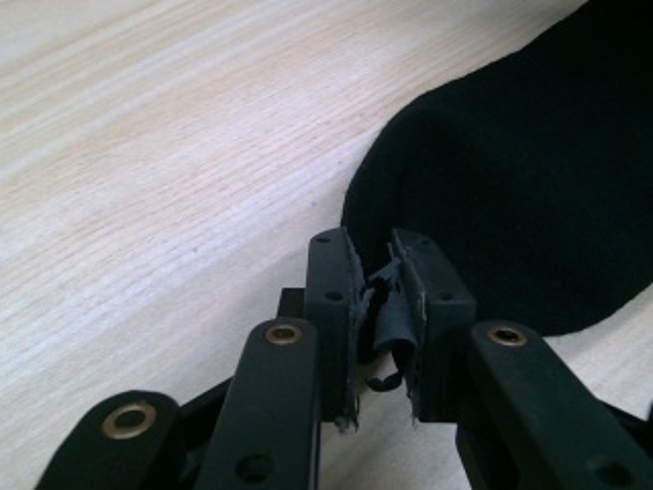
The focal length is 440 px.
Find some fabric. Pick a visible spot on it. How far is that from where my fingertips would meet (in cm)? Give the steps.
Where the fingertips would meet: pixel (368, 274), depth ≈ 11.4 cm
Fabric: pixel (566, 164), depth ≈ 12.5 cm
Forward = object depth − fingertip depth = 12.5 − 11.4 = 1.1 cm
Right of the fingertips ≈ 5.7 cm
Down from the fingertips ≈ -3.0 cm
Total distance = √(forward² + right² + down²) = √(1.1² + 5.7² + (-3.0)²) = 6.5 cm
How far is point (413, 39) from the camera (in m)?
0.155
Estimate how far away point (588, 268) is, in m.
0.108
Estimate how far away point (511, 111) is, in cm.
13.4
